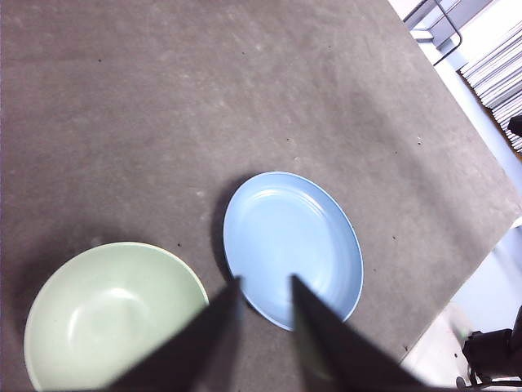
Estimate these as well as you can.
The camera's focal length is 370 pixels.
- Robot, how far forward along the approach axis is the plate @ (294, 246) from your fingertips in mm?
= 309
- you're the gripper. is the bowl @ (114, 314) less than 600 mm from your fingertips?
= Yes
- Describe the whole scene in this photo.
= A pale green bowl and a light blue plate, both empty, sit on a brownish-grey tabletop. Blurry dark shapes that look like gripper fingers are at the bottom edge. Past the table's edge on the right are some pale surfaces, dark objects and metal bars.
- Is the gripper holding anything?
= No, the gripper does not appear to be holding anything.
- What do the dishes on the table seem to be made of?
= They seem to be made of smooth plastic.
